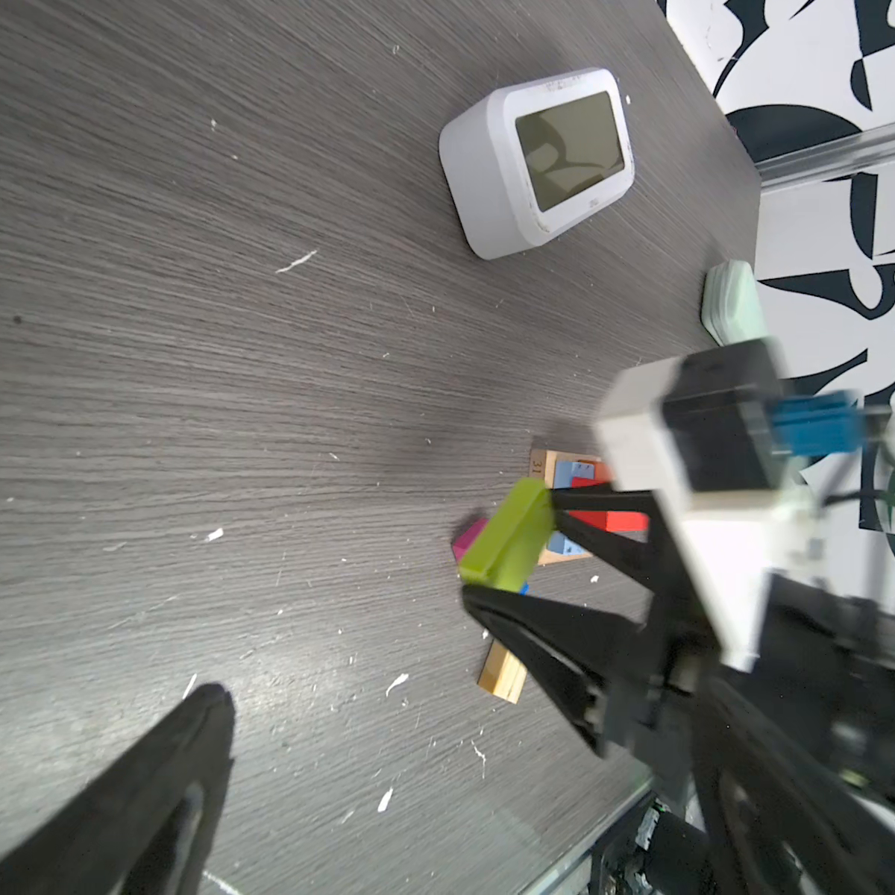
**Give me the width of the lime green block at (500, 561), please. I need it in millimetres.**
Just about 28 mm.

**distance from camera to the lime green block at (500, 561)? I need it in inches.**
8.5 in.

